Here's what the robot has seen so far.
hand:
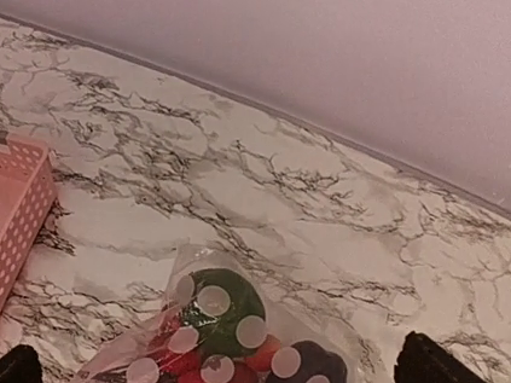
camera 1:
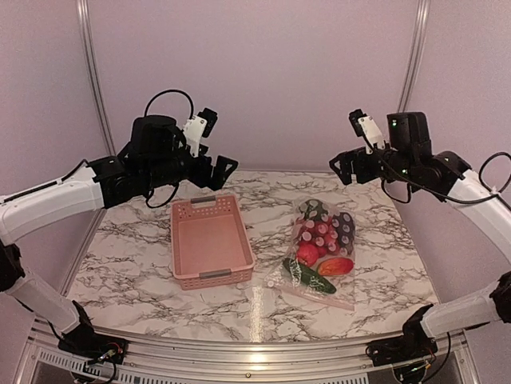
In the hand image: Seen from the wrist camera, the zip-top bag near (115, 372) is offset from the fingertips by 7.8 cm to the left.
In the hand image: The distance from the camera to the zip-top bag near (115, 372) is 29.9 cm.
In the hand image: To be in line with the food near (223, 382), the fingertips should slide 0.8 cm to the right.
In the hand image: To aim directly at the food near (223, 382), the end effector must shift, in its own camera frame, down.
